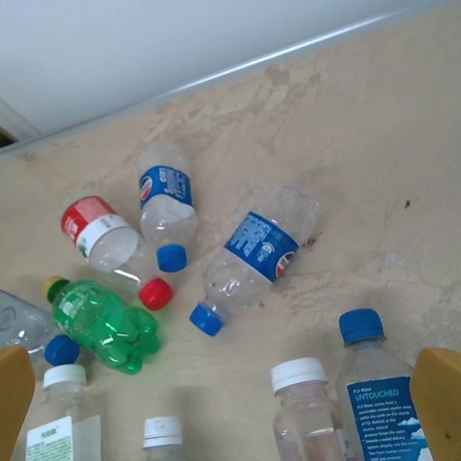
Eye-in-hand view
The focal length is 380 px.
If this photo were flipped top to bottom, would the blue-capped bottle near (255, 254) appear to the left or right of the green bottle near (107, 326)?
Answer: Right
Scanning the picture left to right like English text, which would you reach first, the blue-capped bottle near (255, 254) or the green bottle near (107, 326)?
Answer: The green bottle
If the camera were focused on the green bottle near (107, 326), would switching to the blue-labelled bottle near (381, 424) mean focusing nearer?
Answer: Yes
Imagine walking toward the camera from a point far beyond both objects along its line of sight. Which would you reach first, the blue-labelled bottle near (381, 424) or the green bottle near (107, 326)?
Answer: The green bottle
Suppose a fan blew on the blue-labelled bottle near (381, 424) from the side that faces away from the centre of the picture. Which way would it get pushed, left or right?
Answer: Left
